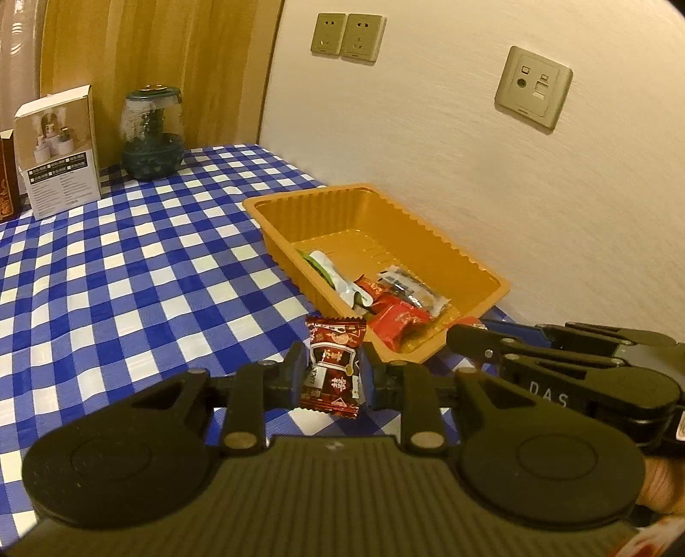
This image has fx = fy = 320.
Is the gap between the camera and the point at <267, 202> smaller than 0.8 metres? yes
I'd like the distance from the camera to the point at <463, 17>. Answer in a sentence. The range from the camera to the point at <463, 17> is 0.302 metres.
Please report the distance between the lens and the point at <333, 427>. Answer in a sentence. From the lens, the point at <333, 427> is about 0.237 metres away.
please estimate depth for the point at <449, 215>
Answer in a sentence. The photo places the point at <449, 215> at a depth of 0.429 metres.
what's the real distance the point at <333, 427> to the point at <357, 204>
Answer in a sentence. From the point at <333, 427> to the point at <357, 204> it is 0.328 metres.
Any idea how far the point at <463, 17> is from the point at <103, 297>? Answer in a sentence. The point at <463, 17> and the point at <103, 297> sit about 0.564 metres from each other.
